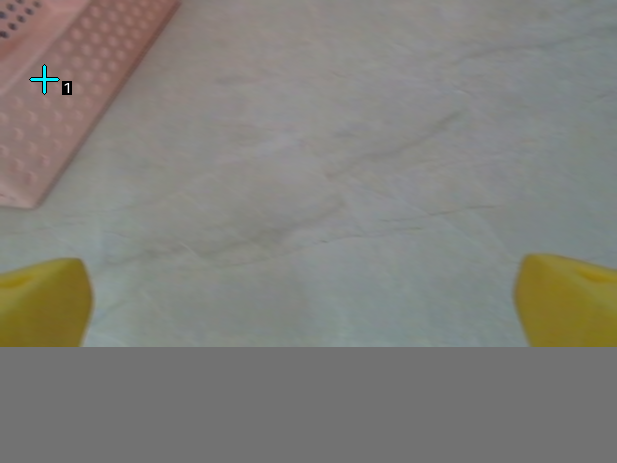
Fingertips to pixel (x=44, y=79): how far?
29.5 centimeters
